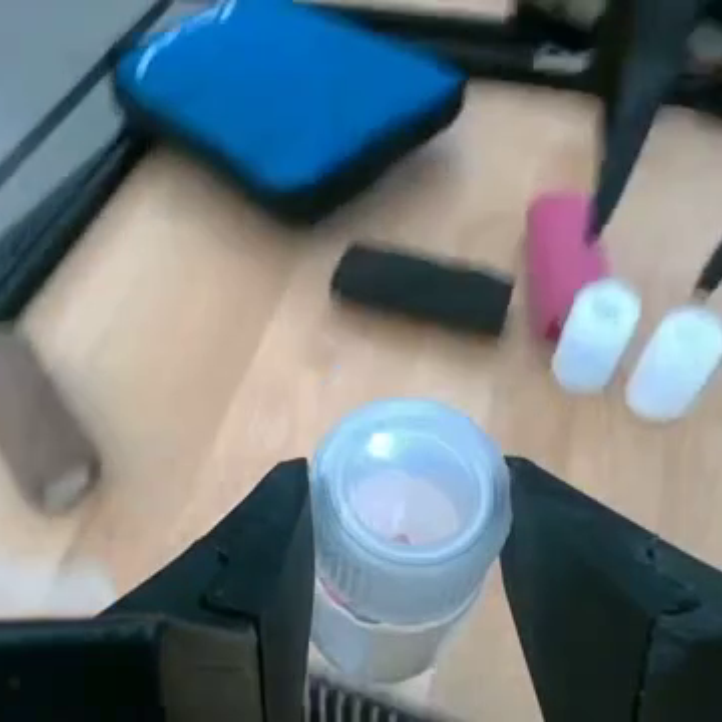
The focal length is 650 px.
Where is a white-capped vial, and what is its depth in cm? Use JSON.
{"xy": [394, 526], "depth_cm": 9.6}
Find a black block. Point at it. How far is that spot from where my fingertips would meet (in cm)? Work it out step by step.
Where the fingertips would meet: at (406, 480), depth: about 11.0 cm
Black block: at (424, 287), depth: about 37.5 cm
Ahead = object depth - fingertip depth = 37.5 - 11.0 = 26.5 cm
Right of the fingertips: about 3.5 cm
Down from the fingertips: about -6.5 cm
Total distance = sqrt(ahead^2 + right^2 + down^2) = sqrt(26.5^2 + 3.5^2 + (-6.5)^2) = 27.5 cm
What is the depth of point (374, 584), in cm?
9.7
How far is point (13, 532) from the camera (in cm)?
32.8
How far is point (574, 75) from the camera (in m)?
0.523
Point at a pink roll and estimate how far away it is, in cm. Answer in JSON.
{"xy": [562, 255], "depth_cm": 38.2}
